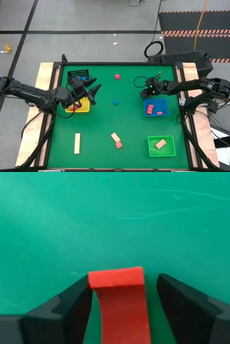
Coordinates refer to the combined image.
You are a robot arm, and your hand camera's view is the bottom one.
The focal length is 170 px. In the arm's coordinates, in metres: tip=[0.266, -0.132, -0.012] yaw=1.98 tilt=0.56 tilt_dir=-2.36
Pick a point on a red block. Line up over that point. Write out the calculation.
Red block: pixel (117, 297)
Spot straight below the gripper: (125, 280)
Offset right in the image ≈ -0.002 m
Offset up in the image ≈ -0.010 m
Image right, in the arm's axes = (cos(yaw), sin(yaw)) = (cos(1.98), sin(1.98)) = (-0.398, 0.917)
Image up, in the arm's axes = (-sin(yaw), cos(yaw)) = (-0.917, -0.398)
Move = offset right · image right + offset up · image up = -0.002 · (-0.398, 0.917) + (-0.010) · (-0.917, -0.398) = (0.010, 0.002) m
Goal = tip + move = (0.266, -0.132) + (0.010, 0.002) = (0.276, -0.130) m
Distance to move = √(0.010² + 0.002²) = 0.010 m
Lined up to begin with (within 0.02 m)? 0.010 < 0.02, so yes
